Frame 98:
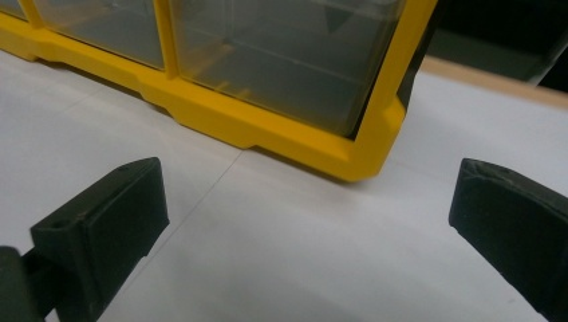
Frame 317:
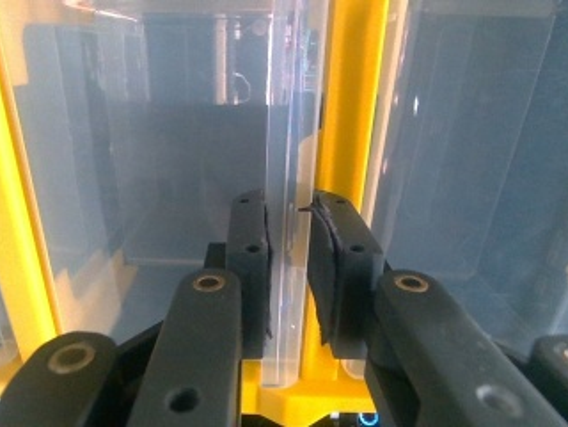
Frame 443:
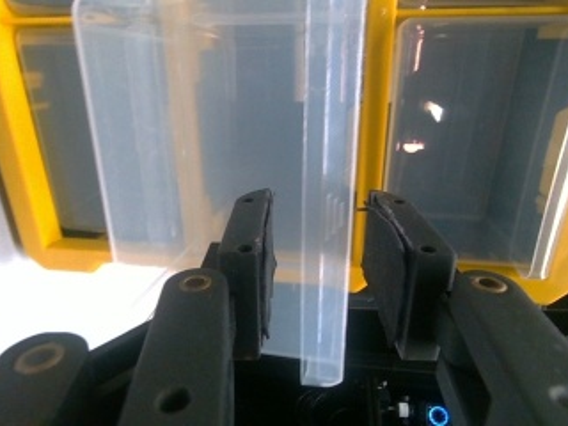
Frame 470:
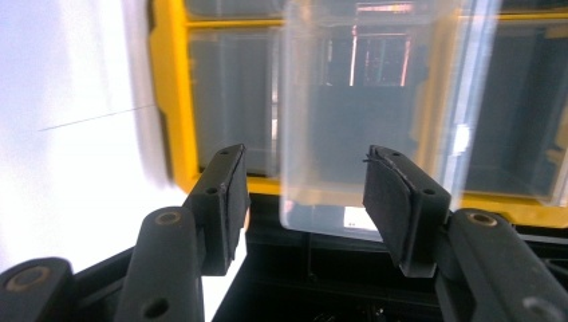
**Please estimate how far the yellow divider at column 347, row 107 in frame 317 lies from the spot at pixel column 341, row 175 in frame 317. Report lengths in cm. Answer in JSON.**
{"value_cm": 1.7}

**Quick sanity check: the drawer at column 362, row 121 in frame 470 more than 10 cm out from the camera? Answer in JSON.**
{"value": true}

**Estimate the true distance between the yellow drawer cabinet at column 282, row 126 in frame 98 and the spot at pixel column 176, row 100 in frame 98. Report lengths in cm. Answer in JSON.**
{"value_cm": 6.9}

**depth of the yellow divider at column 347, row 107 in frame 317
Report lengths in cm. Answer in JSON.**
{"value_cm": 9.4}

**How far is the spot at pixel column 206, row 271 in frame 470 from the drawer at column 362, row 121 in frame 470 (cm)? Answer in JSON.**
{"value_cm": 16.8}

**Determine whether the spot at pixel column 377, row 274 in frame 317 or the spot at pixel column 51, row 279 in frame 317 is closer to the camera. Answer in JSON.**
{"value": "spot at pixel column 377, row 274 in frame 317"}

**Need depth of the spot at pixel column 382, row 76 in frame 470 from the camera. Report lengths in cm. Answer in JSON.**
{"value_cm": 20.4}

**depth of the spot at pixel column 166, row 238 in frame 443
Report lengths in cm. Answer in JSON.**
{"value_cm": 21.3}

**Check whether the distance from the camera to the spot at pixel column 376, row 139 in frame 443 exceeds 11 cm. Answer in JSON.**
{"value": true}

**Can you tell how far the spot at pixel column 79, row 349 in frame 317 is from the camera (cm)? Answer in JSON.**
{"value_cm": 5.7}

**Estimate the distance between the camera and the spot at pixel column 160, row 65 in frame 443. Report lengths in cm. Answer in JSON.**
{"value_cm": 18.1}

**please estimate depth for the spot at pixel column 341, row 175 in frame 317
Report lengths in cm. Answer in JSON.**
{"value_cm": 9.0}

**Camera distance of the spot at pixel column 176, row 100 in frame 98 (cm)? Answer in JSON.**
{"value_cm": 17.7}

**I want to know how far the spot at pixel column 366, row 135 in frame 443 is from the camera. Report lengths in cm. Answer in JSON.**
{"value_cm": 18.5}

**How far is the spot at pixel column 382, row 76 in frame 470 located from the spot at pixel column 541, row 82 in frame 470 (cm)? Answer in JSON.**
{"value_cm": 12.6}

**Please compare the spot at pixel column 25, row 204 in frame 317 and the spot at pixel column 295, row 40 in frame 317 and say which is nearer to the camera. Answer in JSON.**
{"value": "spot at pixel column 295, row 40 in frame 317"}

